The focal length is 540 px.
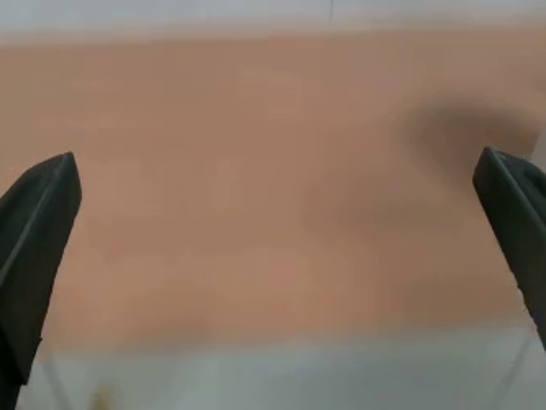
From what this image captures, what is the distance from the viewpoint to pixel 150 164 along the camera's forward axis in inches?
22.45

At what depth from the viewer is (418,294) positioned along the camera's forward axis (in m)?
0.45

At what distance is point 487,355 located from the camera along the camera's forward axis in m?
0.47

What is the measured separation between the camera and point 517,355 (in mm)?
478

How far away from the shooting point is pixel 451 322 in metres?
0.43

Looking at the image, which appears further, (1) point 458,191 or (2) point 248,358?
(1) point 458,191

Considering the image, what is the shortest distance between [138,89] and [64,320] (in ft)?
1.28

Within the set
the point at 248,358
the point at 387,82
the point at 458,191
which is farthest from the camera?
the point at 387,82

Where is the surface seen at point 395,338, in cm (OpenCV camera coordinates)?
(9.3, 10.2, 41.6)

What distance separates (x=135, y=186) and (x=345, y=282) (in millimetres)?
235

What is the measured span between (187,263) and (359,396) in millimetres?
197

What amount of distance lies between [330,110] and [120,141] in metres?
0.26

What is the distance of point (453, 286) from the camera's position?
456 millimetres

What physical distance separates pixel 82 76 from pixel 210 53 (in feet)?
0.64

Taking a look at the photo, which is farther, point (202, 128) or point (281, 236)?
point (202, 128)

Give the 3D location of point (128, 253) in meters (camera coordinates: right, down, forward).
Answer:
(-0.127, 0.043, 0.464)

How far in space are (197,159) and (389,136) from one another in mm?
229

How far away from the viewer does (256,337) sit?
404 millimetres

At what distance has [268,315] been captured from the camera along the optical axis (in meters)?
0.42

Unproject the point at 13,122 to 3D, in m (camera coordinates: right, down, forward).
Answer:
(-0.315, -0.101, 0.629)

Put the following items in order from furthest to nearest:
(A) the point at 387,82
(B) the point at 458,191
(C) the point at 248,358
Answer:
(A) the point at 387,82, (B) the point at 458,191, (C) the point at 248,358

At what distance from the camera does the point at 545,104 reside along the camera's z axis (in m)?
0.72

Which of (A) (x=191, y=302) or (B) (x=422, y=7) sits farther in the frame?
(B) (x=422, y=7)
